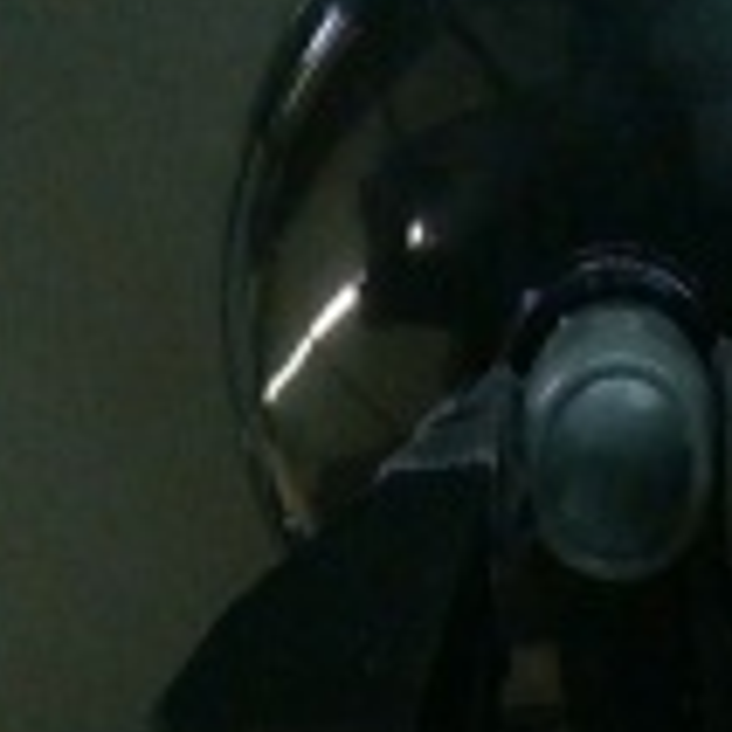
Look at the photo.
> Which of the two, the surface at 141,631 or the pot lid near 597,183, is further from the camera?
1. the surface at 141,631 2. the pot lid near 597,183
1
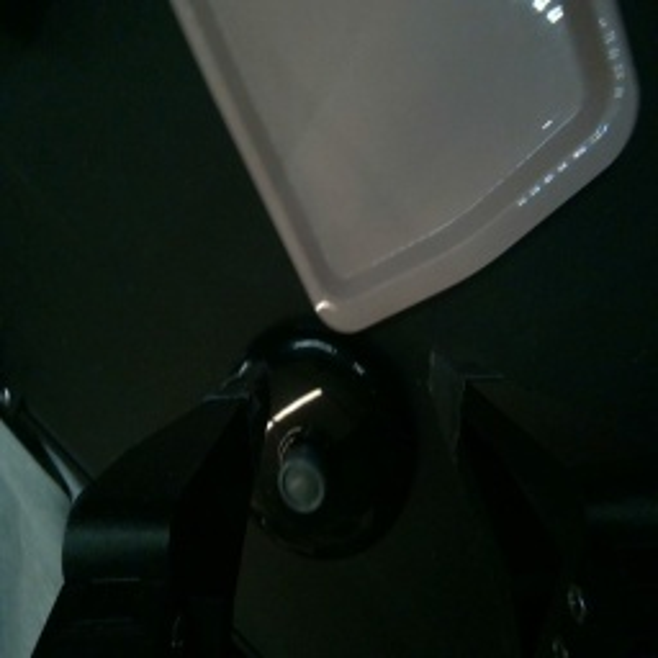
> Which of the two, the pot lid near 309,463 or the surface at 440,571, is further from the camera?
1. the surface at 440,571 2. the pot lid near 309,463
1
